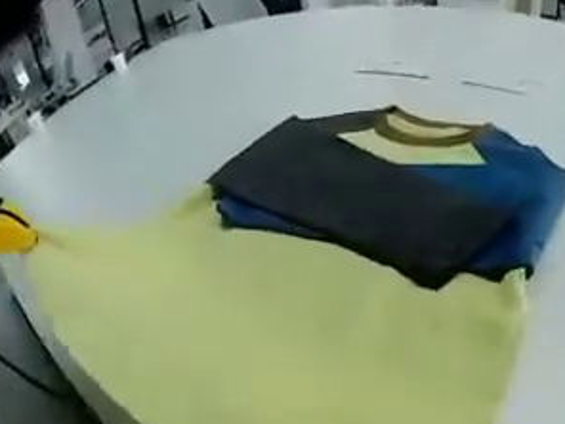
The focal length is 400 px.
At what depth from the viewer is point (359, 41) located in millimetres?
798

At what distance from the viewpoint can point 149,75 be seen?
120.4 centimetres

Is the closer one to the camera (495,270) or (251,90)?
(495,270)

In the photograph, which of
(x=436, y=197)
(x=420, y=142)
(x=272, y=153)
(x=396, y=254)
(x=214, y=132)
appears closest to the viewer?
(x=396, y=254)

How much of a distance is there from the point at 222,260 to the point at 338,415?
0.163 m

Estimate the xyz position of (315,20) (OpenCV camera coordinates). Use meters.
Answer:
(0.052, -0.583, 1.129)

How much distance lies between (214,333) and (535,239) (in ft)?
0.758

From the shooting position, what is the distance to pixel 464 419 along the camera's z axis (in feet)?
0.528

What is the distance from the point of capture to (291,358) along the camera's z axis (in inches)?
8.72

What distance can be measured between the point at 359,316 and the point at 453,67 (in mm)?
491

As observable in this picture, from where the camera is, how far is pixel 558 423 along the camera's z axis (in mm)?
149

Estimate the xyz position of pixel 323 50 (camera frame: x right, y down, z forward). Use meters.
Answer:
(0.060, -0.336, 0.794)

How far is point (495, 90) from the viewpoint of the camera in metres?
0.475

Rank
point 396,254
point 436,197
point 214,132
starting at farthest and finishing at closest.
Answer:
point 214,132 → point 436,197 → point 396,254

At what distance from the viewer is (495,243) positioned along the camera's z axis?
10.10 inches

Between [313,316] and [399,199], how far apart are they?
13.5cm

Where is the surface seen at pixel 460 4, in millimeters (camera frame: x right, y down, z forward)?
(906, -1308, 2037)

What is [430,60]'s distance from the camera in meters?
0.615

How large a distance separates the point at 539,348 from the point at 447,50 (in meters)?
0.609

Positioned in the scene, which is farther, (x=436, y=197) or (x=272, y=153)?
(x=272, y=153)

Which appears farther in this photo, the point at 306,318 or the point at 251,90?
the point at 251,90

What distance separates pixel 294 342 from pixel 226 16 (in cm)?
203.8

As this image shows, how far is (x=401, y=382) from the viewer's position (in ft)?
0.618
